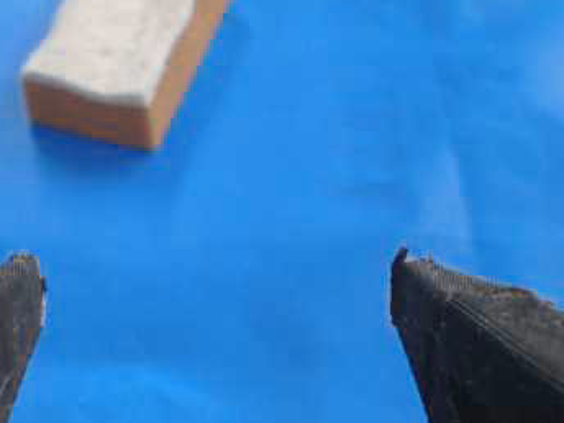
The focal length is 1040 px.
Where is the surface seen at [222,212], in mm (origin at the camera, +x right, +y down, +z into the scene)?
(-23, 0, 402)

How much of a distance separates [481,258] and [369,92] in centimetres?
9.2

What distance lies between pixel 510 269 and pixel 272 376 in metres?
0.10

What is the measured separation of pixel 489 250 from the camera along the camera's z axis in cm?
39.3

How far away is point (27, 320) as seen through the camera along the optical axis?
156 mm

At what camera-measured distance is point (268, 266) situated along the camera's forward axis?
38.7 centimetres

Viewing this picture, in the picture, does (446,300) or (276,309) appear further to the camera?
(276,309)

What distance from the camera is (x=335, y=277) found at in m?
0.38

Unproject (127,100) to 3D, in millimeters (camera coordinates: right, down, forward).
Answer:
(-60, -43, 400)

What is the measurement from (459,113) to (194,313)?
0.14 m

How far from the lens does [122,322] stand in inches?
14.54

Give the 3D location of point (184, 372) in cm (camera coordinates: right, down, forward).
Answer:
(-3.4, 5.6, 35.9)

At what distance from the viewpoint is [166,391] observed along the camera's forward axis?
35.5 centimetres

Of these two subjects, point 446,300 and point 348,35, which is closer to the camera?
point 446,300

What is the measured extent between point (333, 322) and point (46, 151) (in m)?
0.14

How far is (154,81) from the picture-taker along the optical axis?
404mm

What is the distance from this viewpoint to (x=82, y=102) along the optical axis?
15.98 inches

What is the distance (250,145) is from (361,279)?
7.7 cm

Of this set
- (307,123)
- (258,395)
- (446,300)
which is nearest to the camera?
(446,300)

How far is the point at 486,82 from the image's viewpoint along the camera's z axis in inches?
17.61

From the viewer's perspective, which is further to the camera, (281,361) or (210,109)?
(210,109)

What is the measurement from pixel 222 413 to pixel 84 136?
0.14 m

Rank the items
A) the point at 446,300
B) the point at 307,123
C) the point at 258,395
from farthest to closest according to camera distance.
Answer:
the point at 307,123 → the point at 258,395 → the point at 446,300
